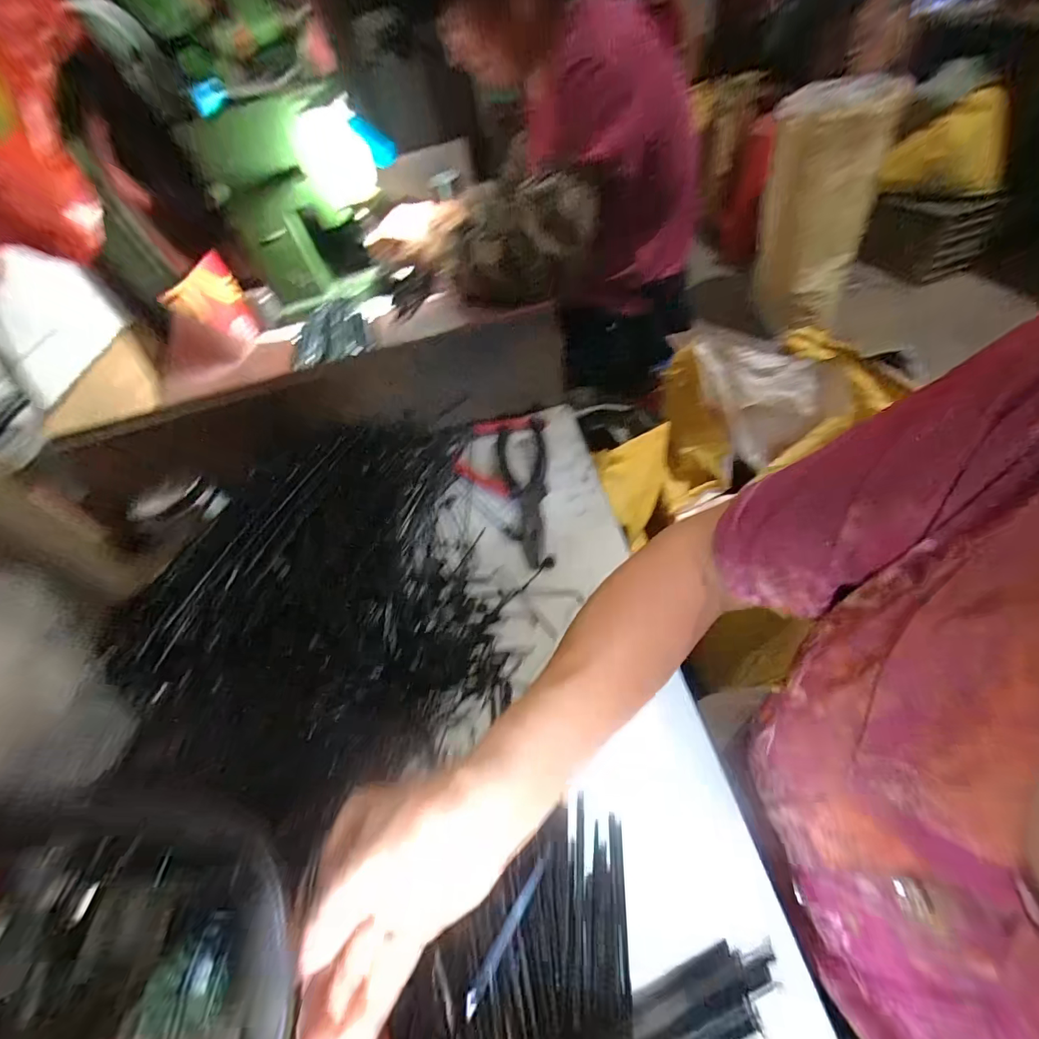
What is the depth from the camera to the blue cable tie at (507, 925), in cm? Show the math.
Opposite edges: (547, 849), (464, 1019)
Actual span parallel to the image plane ≈ 10.2 cm
Span in the image = √((547 - 464)² + (1019 - 849)²) = 189 px
Focal length ≈ 450 px
Distance from the camera = focal length × actual span / span in the image = 450 × 10.2 / 189 = 24.3 cm
